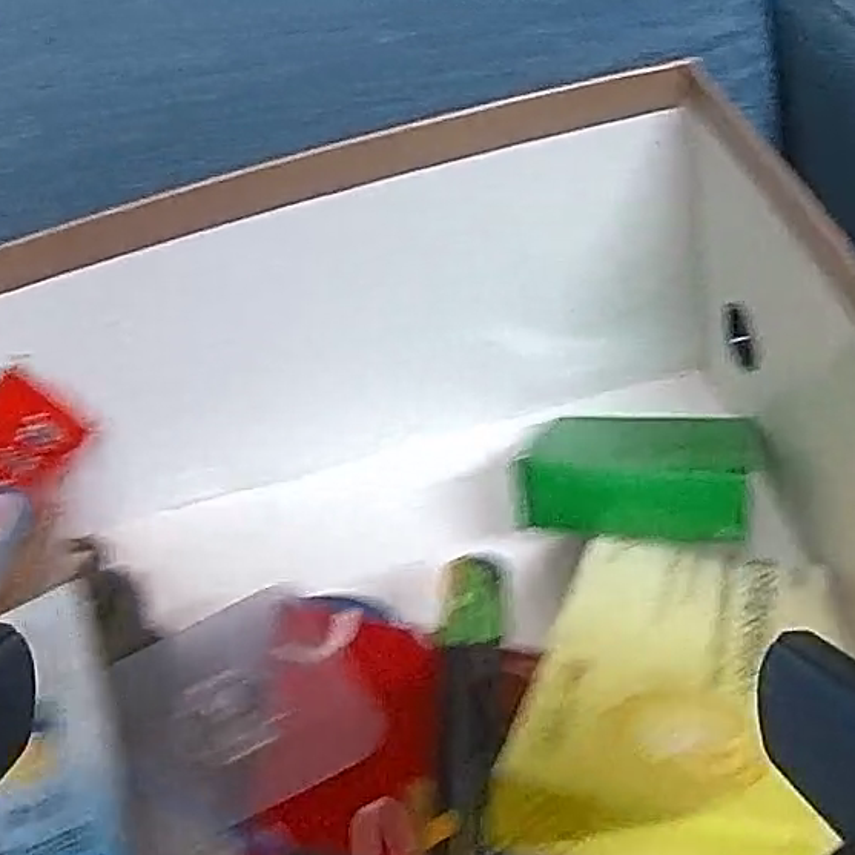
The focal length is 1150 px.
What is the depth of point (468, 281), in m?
0.327
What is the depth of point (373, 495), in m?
0.347
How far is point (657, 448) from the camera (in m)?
0.308
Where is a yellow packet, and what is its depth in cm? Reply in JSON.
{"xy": [647, 720], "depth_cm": 21.4}
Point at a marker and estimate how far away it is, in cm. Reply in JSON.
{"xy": [470, 720], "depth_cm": 22.9}
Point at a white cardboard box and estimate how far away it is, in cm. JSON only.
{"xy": [340, 306], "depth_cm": 32.4}
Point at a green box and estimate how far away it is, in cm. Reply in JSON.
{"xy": [636, 478], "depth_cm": 30.0}
